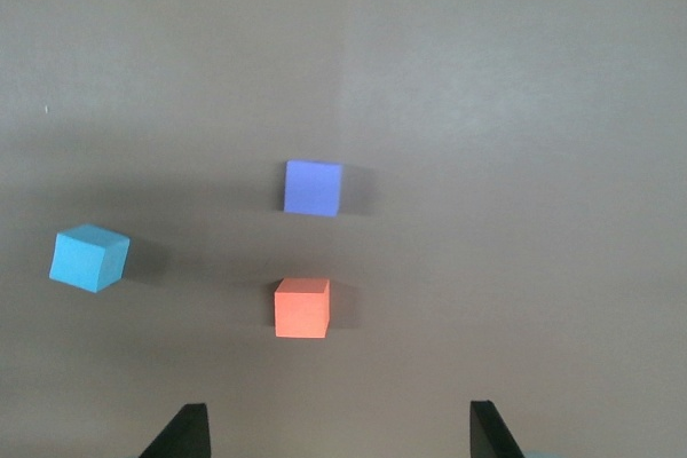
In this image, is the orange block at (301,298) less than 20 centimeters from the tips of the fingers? no
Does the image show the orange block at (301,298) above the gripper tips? yes
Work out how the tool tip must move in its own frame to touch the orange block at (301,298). left: 7.0 centimeters, down: 4.9 centimeters, forward: 39.0 centimeters
